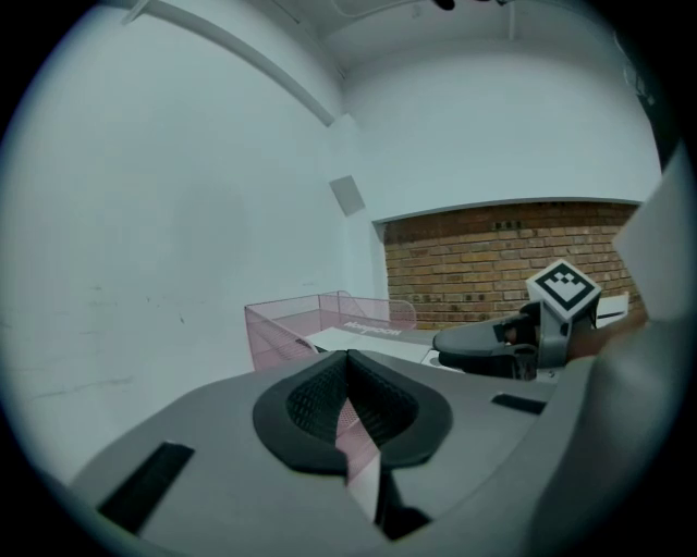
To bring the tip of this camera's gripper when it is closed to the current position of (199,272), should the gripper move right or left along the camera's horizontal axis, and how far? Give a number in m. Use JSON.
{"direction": "left", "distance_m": 0.378}

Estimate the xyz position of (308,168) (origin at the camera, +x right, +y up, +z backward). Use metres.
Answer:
(-0.181, 0.525, -0.710)

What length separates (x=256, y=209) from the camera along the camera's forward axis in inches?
19.07

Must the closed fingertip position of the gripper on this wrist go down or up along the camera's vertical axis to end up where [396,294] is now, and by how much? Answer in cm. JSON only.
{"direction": "down", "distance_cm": 7.3}

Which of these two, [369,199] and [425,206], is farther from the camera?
[369,199]

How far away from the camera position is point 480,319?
775 mm

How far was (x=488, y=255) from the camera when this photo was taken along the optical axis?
750 millimetres

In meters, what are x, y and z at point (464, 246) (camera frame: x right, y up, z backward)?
(0.683, 0.165, -0.817)

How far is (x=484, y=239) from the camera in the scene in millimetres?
756

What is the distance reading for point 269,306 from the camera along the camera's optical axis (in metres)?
0.39

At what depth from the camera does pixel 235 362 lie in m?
0.39

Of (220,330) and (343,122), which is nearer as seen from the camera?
(220,330)

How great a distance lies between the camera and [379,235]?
1.02 m

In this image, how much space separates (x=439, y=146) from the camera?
2.298 ft

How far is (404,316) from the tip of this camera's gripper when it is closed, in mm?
235

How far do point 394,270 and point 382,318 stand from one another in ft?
2.38

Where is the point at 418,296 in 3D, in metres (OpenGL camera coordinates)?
(0.454, -0.134, -0.965)

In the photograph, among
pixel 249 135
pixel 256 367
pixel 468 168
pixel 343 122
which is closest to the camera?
pixel 256 367

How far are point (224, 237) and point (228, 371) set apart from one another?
379 millimetres

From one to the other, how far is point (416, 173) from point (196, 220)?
3.273 ft

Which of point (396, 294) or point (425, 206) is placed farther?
point (396, 294)

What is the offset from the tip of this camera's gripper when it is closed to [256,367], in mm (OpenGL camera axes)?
(-225, -172, -230)

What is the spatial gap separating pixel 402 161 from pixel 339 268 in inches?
28.49

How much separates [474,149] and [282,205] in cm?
101.5

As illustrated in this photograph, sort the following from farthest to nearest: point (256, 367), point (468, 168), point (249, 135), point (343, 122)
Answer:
point (343, 122) > point (468, 168) > point (249, 135) > point (256, 367)

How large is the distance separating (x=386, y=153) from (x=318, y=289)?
89.8 centimetres

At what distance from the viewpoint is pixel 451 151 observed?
2.213ft
